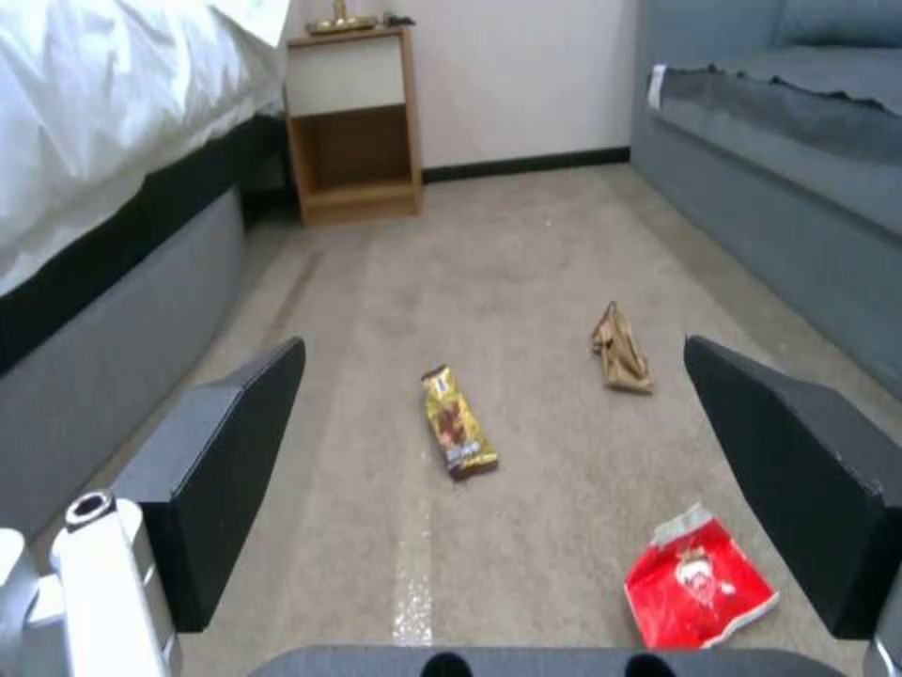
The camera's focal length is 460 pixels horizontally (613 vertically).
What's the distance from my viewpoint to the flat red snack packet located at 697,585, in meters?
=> 0.454 m
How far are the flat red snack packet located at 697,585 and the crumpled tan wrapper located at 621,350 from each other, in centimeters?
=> 37.8 cm
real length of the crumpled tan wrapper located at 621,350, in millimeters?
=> 143 mm
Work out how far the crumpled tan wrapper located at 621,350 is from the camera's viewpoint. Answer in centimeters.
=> 78.8 cm
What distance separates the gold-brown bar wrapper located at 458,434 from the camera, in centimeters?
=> 69.3 cm
